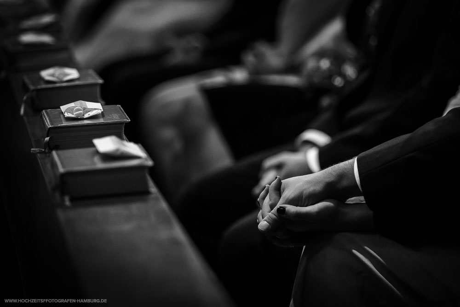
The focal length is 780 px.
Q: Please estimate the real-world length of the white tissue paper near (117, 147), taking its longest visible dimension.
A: 87 millimeters
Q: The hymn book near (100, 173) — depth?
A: 1183 millimeters
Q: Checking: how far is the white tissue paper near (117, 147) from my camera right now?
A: 1212 millimeters
